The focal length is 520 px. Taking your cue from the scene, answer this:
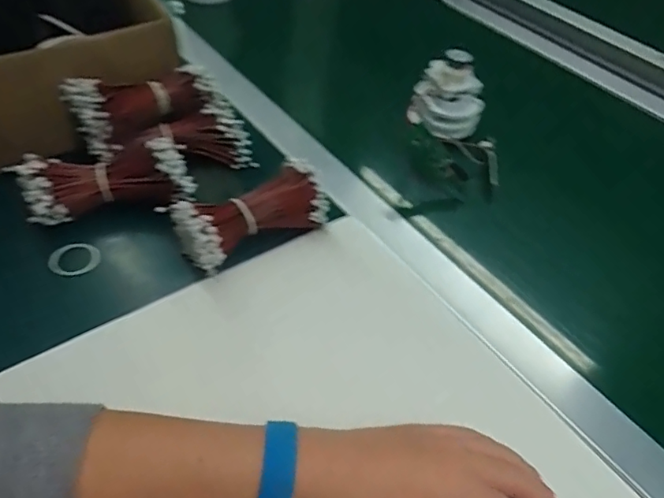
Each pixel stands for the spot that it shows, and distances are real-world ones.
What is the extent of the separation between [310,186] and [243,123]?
119 mm

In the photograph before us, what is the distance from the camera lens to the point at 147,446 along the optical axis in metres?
0.278

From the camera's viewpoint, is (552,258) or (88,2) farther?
(552,258)

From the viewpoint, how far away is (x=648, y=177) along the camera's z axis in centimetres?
83.3

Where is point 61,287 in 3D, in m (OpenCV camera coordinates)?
(-0.214, 0.030, 0.413)

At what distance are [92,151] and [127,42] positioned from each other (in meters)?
0.104

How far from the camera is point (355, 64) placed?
3.606 feet

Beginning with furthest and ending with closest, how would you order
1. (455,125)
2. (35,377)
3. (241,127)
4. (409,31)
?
(409,31)
(455,125)
(241,127)
(35,377)

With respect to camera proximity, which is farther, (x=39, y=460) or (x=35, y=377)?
(x=35, y=377)

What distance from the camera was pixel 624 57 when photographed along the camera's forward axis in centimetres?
83.3

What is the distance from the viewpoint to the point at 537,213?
2.924 ft

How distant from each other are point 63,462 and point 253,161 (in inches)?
12.69

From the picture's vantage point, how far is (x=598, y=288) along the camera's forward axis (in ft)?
3.006

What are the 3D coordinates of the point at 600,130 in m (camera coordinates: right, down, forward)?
(0.420, -0.186, 0.817)

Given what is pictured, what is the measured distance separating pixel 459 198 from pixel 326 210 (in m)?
0.164

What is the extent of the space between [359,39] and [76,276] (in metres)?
0.813

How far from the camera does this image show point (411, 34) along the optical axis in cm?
102.0

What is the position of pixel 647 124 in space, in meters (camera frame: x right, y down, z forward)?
(0.486, -0.191, 0.803)

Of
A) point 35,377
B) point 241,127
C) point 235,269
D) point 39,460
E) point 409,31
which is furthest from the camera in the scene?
point 409,31

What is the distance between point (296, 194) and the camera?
42.8 centimetres

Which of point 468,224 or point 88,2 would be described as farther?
point 468,224

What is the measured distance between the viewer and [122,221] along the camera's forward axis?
446 mm

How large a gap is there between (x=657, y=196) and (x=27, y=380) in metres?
0.893
